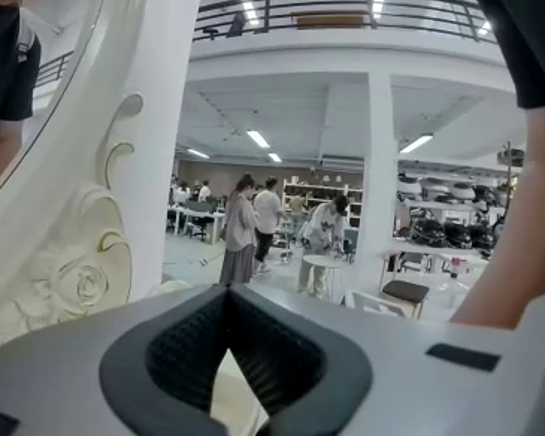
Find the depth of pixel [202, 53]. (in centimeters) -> 200.4 centimeters
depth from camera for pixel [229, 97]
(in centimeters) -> 282.6 centimeters
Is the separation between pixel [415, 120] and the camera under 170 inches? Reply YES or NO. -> YES
